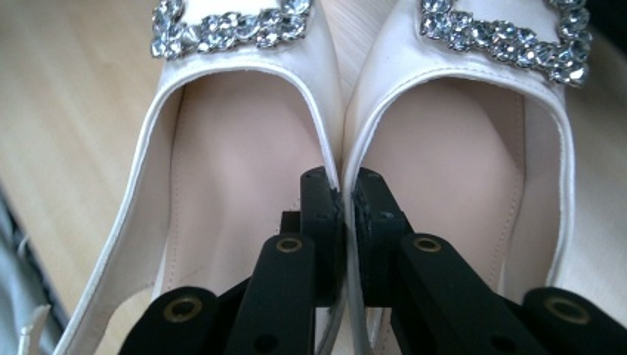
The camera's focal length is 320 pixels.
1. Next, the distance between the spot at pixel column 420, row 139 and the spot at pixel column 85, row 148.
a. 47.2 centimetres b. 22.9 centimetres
b
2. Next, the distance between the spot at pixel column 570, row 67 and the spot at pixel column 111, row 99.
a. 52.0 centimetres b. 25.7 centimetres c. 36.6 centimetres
b
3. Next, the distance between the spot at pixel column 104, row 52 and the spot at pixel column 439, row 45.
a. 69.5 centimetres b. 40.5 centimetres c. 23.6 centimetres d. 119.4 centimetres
c
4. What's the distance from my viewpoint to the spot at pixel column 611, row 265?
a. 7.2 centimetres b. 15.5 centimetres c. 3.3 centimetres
b
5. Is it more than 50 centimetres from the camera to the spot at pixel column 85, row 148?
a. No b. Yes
a
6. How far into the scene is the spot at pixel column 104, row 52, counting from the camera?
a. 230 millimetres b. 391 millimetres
a
